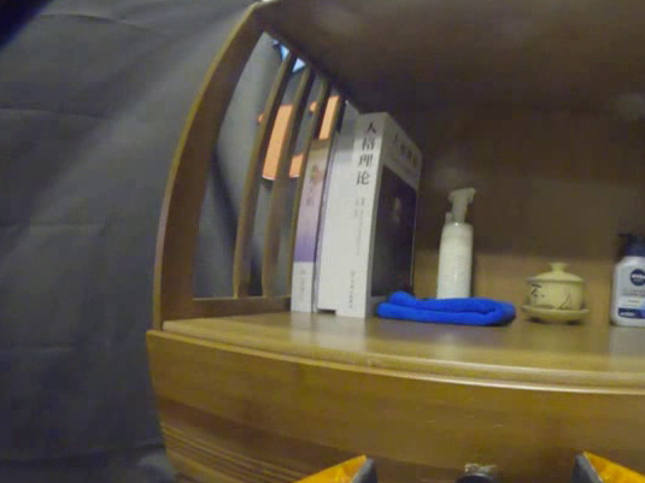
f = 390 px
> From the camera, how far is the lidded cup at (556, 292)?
Estimated at 38 centimetres.
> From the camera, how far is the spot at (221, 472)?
Maybe 24 centimetres.
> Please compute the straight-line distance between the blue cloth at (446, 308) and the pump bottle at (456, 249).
About 13 centimetres, straight-line.
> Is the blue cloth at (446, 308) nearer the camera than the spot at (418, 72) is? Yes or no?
yes
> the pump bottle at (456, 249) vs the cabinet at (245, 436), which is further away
The pump bottle is deeper.
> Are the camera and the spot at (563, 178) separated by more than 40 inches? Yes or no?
no
